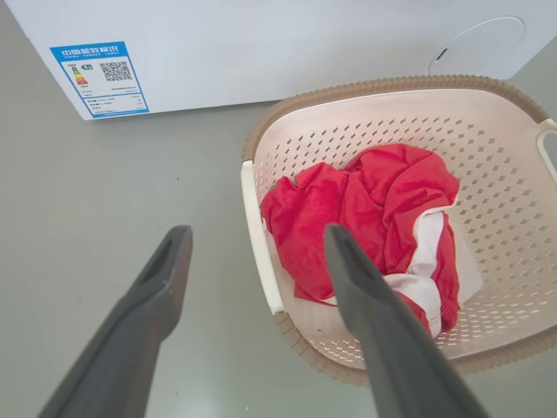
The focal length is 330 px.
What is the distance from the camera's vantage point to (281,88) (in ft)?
1.316

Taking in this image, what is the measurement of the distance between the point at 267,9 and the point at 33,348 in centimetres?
40.9

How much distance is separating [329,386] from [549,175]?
0.976 ft

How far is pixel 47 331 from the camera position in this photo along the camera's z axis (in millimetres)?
338

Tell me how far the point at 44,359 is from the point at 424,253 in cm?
39.0

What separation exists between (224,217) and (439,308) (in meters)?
0.239

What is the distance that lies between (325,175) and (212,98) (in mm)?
170

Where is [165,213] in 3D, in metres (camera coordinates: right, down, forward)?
(-0.135, 0.005, 0.389)

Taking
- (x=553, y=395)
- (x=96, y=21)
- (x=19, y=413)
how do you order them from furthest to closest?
1. (x=553, y=395)
2. (x=19, y=413)
3. (x=96, y=21)

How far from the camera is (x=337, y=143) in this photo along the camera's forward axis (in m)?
0.356

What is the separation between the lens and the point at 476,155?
36.1 cm

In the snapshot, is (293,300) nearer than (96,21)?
No

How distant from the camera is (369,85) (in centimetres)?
29.7

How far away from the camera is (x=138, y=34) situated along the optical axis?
0.937 ft

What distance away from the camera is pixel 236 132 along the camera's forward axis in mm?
428

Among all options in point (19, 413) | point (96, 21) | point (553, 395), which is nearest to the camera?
point (96, 21)

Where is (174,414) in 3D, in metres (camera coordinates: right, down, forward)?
(-0.103, 0.203, 0.331)

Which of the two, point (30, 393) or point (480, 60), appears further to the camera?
point (480, 60)

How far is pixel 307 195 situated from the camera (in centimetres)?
38.1

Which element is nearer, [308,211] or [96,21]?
[96,21]

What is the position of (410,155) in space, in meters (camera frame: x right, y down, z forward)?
(0.144, -0.059, 0.363)

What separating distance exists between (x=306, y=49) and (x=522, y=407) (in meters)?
0.446

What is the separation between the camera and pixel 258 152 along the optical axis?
0.278 m
